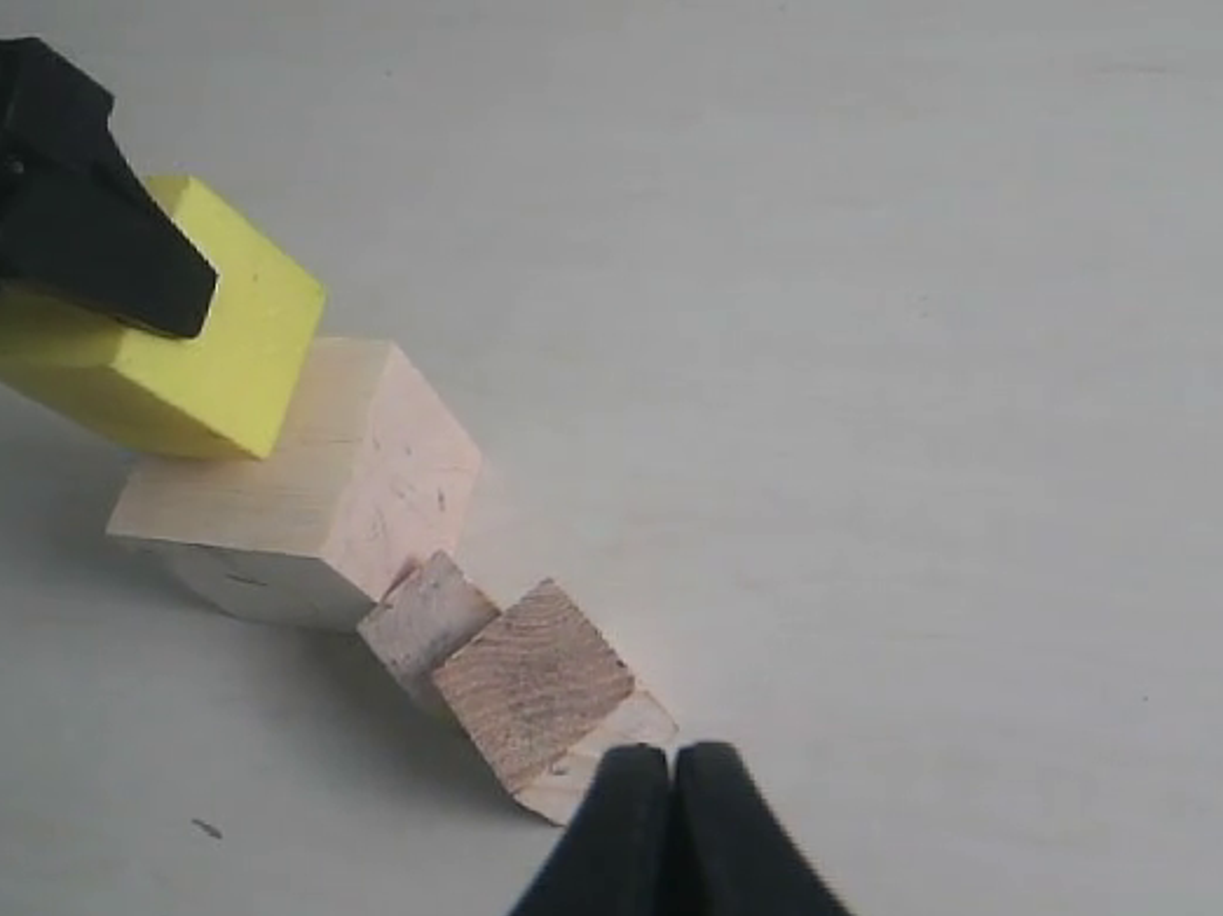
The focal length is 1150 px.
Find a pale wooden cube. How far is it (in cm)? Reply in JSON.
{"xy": [298, 537], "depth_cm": 35.3}
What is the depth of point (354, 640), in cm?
42.5
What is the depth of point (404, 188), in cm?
52.3
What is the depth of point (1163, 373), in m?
0.39
